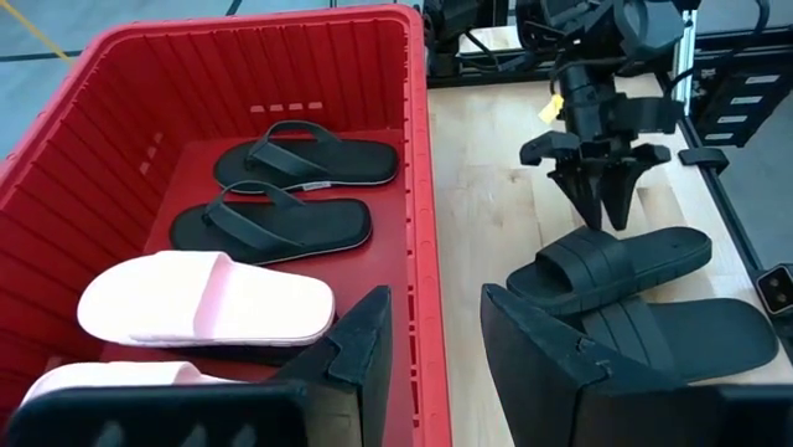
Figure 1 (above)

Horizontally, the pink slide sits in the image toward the left.
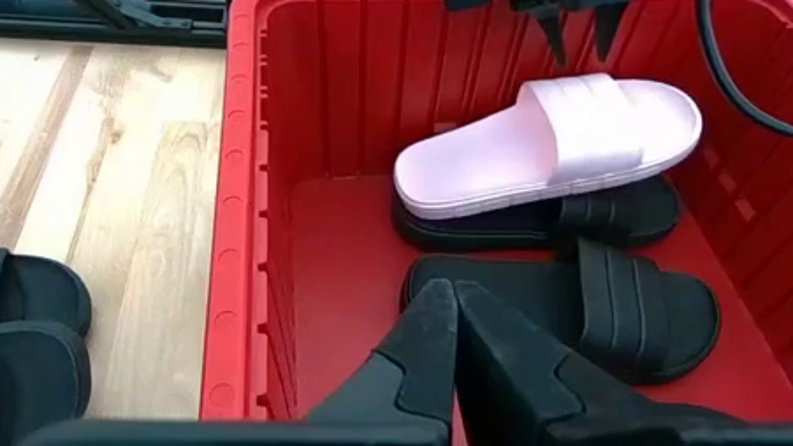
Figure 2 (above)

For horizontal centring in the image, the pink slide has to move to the left.
